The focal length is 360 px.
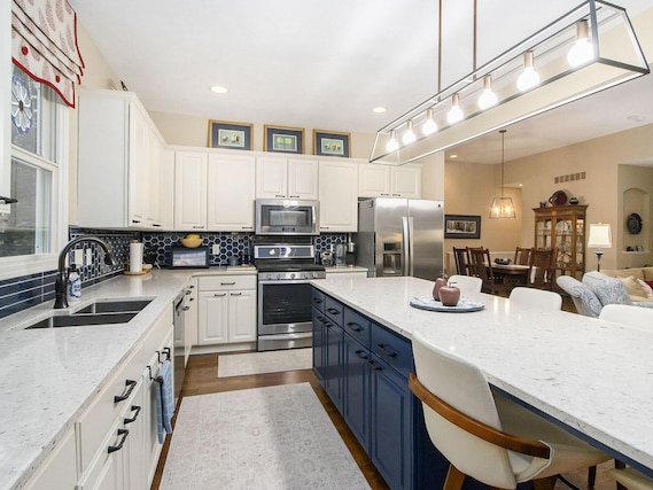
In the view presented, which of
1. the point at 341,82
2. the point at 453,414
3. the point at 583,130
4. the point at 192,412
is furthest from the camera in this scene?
the point at 583,130

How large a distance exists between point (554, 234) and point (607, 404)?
21.2 ft

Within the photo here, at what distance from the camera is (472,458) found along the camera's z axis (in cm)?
104

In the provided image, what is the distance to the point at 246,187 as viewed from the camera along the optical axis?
4304 millimetres

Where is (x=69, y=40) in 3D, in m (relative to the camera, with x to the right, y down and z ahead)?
(-1.49, -1.18, 2.17)

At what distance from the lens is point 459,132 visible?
173 inches

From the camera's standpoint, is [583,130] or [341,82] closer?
[341,82]

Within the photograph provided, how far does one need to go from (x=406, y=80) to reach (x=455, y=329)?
2.61 m

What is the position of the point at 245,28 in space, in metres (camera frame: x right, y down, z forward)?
(-0.56, -1.49, 2.52)

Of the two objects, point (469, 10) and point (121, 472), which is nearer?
point (121, 472)

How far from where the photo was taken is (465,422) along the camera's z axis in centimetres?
100

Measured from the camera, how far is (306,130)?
479cm

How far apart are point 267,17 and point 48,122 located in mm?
1474

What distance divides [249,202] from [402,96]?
205 centimetres

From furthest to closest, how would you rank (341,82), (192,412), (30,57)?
(341,82), (192,412), (30,57)

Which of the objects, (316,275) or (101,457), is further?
(316,275)

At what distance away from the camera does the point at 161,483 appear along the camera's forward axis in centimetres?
188

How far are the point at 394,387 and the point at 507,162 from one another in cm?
730

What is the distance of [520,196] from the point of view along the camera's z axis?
8.16m

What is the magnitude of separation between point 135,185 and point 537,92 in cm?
348

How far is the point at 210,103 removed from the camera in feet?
13.0

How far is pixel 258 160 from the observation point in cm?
434

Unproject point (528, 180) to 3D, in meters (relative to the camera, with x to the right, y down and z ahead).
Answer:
(3.98, -1.27, 7.05)
